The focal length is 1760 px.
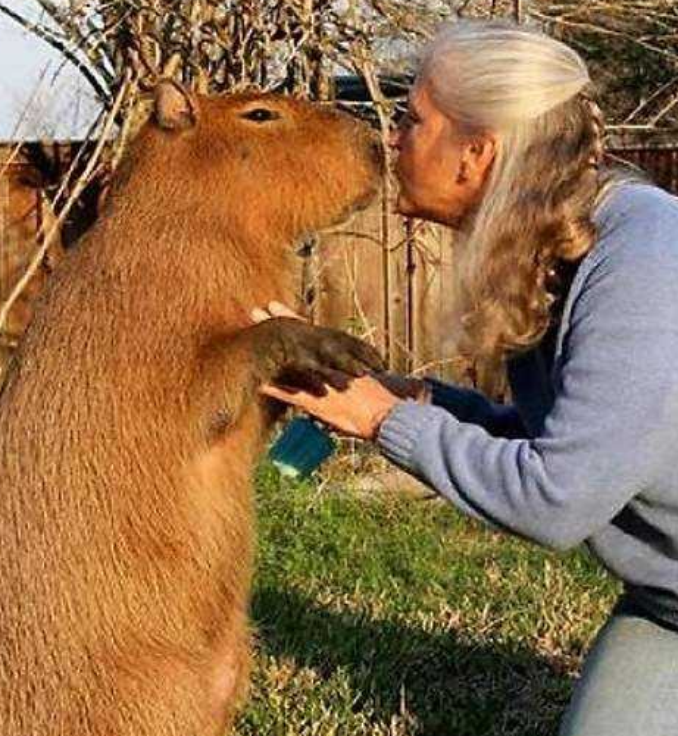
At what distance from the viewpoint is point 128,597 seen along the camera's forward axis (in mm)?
3105

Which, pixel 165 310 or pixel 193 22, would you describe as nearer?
pixel 165 310

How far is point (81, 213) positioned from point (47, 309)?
15.6ft

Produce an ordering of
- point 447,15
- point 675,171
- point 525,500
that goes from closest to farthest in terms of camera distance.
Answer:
point 525,500
point 447,15
point 675,171

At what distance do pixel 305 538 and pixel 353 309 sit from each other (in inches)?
99.9

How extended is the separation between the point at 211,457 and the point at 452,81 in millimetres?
812

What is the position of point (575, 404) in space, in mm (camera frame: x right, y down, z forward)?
(402, 62, 2972)

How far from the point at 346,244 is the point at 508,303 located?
506 centimetres

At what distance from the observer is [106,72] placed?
6868 millimetres

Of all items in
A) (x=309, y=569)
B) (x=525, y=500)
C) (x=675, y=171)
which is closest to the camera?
(x=525, y=500)

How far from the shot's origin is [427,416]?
3100 mm

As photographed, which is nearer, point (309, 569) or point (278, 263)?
point (278, 263)

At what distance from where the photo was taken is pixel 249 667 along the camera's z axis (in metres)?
3.41

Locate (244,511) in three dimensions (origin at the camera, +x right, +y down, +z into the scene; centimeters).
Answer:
(-18, 27, 331)

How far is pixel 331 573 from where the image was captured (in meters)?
5.64

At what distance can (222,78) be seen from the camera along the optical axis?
667 cm

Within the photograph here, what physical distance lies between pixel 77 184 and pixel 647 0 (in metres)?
2.70

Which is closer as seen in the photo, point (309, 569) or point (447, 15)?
point (309, 569)

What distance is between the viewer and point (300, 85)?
6713mm

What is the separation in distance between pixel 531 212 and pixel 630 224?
0.57 ft

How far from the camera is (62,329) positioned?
10.5 ft

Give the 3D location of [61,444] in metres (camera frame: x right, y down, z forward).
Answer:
(-0.49, 0.14, 3.12)

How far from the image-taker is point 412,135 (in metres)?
3.25
